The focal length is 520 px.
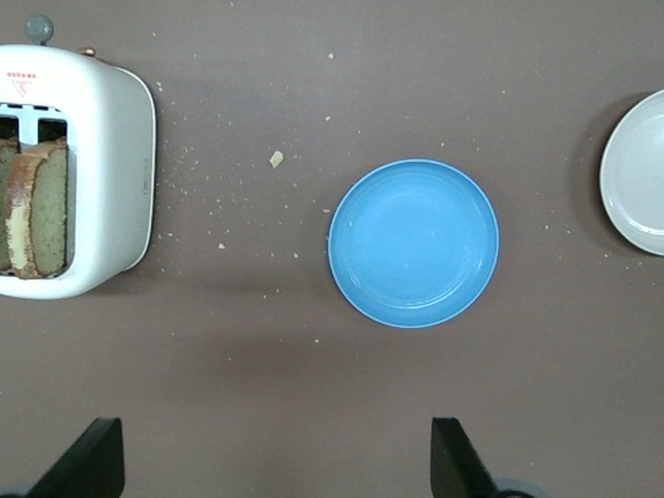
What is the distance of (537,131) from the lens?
61.6cm

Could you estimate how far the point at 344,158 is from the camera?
0.609 metres

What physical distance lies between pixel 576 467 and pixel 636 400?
11.7cm

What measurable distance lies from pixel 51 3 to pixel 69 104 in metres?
0.222

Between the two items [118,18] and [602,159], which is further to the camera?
[602,159]

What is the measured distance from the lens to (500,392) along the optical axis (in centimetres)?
67.6

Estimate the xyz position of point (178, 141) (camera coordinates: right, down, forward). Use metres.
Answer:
(-0.177, -0.125, 0.593)

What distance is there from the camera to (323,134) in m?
0.602

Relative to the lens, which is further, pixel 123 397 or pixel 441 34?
pixel 123 397

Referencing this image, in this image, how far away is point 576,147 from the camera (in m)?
0.623

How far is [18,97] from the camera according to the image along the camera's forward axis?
420 mm

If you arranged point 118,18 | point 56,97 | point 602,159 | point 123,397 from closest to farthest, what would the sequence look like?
point 56,97 → point 118,18 → point 602,159 → point 123,397

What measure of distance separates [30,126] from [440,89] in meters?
0.426

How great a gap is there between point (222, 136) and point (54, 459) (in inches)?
18.23

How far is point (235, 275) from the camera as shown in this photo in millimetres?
628

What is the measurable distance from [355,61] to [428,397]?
42.0 centimetres

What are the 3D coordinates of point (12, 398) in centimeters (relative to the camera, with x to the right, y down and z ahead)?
(-39.9, 18.7, 64.0)

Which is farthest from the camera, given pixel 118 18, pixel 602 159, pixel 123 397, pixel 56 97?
pixel 123 397

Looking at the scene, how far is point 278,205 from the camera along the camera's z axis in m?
0.615

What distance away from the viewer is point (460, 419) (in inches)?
26.78

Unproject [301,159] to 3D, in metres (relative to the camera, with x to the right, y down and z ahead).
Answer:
(-0.036, -0.104, 0.606)

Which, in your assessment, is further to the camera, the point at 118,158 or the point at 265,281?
the point at 265,281

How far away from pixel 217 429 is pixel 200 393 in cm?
5.4
